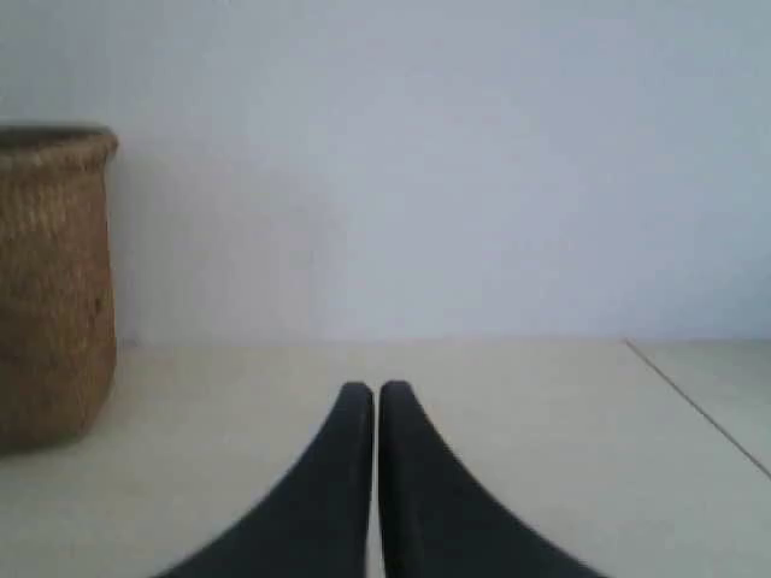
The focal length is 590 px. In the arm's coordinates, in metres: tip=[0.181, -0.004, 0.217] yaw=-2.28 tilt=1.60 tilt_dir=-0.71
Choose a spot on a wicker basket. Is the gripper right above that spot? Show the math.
Wicker basket: at (48, 289)
Going straight down, the gripper lands: below the picture
Offset right in the picture ~ -0.257 m
Offset up in the picture ~ 0.334 m
Picture right, in the arm's axes = (cos(yaw), sin(yaw)) = (cos(-2.28), sin(-2.28)) = (-0.651, -0.759)
Picture up, in the arm's axes = (-sin(yaw), cos(yaw)) = (0.759, -0.651)
Move = offset right * picture right + offset up * picture up = -0.257 * (-0.651, -0.759) + 0.334 * (0.759, -0.651) = (0.421, -0.022) m
New position = tip + move = (0.181, -0.004) + (0.421, -0.022) = (0.602, -0.026) m
Length of the move = sqrt(0.421**2 + (-0.022)**2) = 0.422 m
Lined up (within 0.02 m)? 0.422 >= 0.02, so no
